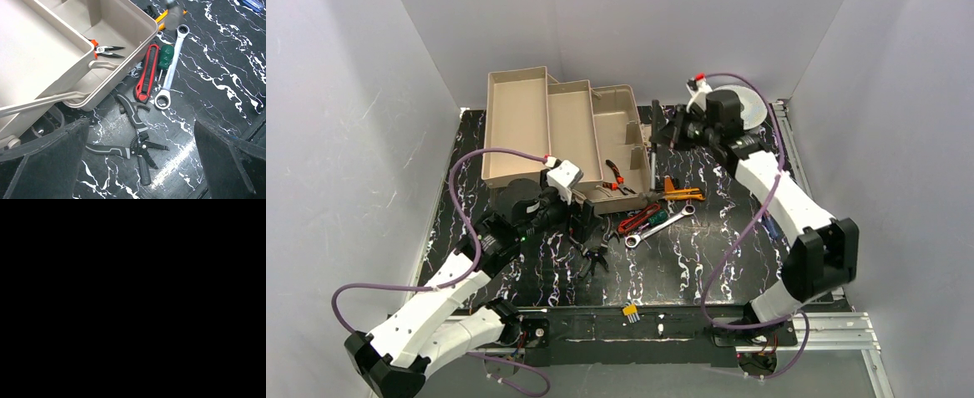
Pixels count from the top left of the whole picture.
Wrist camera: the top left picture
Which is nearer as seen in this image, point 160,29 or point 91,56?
point 91,56

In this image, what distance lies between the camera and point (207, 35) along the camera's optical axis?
457 millimetres

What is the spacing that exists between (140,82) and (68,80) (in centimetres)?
17.8

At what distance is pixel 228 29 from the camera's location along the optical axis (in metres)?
0.467

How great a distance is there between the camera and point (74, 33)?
24.8cm

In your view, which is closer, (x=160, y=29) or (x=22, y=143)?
(x=22, y=143)

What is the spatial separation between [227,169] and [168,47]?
1.153 ft

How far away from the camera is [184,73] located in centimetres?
42.1

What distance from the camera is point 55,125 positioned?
37.2 cm

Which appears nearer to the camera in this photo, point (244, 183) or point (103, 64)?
point (244, 183)

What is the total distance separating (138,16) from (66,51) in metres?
0.154

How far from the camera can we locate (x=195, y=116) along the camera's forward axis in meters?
0.392

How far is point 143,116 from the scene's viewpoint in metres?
0.387

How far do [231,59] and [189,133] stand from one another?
0.226m

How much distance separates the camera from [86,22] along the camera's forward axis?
0.446 m

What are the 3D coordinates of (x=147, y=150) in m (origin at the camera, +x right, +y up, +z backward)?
(0.031, -0.104, -0.367)

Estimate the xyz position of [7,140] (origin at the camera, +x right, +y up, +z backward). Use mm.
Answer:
(-147, -48, -216)

